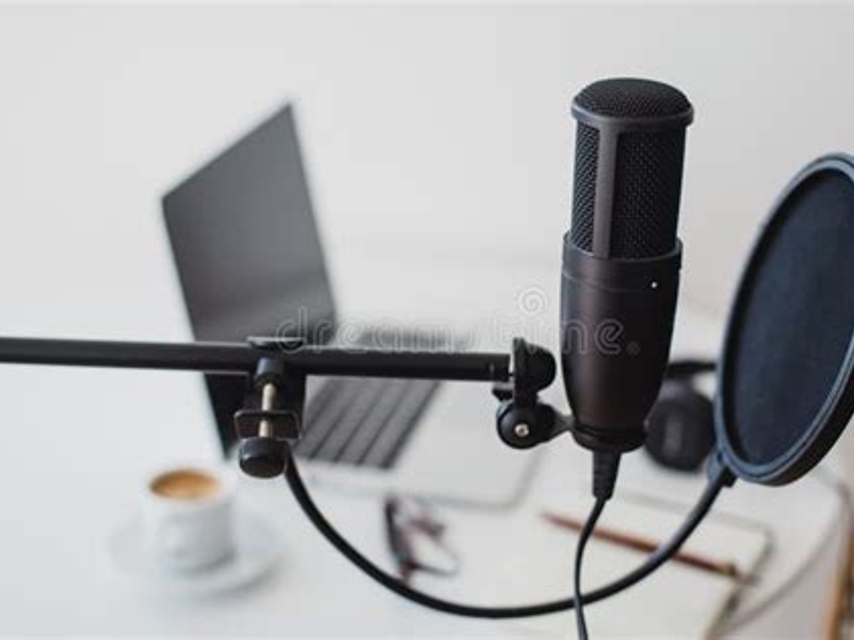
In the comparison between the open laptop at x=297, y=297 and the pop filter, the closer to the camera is the pop filter.
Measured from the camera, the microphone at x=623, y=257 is 0.9 meters away.
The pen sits 1.2 meters from the camera.
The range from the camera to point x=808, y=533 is 1.2 meters.
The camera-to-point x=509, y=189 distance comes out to 1.7 meters.
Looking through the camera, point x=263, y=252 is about 1.3 meters away.
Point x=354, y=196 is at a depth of 1.7 meters.
